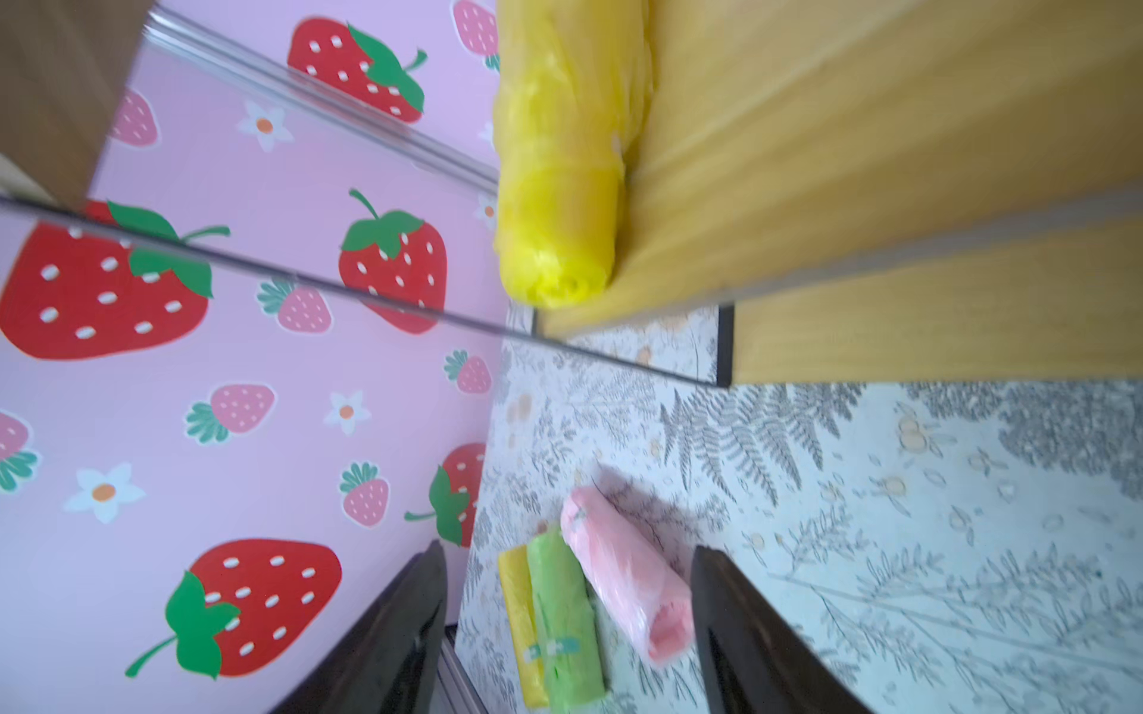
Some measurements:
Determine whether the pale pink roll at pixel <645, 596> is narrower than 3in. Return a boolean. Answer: true
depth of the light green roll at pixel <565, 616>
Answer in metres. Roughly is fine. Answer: 0.36m
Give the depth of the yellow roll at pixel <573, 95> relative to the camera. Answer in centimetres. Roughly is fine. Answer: 14cm
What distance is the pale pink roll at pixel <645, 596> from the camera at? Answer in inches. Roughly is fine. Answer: 11in
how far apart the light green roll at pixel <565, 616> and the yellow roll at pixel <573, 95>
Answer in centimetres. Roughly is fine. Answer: 38cm
